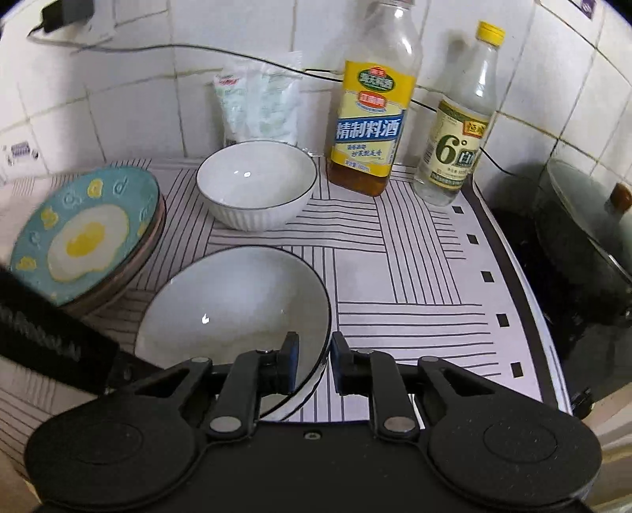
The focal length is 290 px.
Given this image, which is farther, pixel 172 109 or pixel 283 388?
pixel 172 109

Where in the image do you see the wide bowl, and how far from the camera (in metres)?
[237, 304], 0.173 metres

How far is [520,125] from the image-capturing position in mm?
335

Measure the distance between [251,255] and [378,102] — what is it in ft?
0.713

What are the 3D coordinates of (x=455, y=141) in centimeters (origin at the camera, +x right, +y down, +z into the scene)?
(16.6, -15.3, 28.6)

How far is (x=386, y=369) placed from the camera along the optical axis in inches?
3.34

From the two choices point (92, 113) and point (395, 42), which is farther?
point (92, 113)

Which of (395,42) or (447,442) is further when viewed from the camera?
(395,42)

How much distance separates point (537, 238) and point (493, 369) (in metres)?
0.213

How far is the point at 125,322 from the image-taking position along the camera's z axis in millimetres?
224

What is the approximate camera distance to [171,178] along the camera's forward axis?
35.0 cm

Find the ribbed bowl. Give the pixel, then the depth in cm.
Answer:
[257, 190], 32.1 cm

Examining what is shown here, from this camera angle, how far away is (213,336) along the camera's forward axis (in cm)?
17.1

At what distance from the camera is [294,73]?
27.9 centimetres

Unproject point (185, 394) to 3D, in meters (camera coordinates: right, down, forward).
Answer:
(-0.033, 0.032, 0.067)

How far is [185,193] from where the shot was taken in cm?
33.3

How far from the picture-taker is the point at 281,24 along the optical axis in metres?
0.249

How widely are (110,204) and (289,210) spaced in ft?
0.735

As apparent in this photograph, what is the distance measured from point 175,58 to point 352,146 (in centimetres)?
25.8
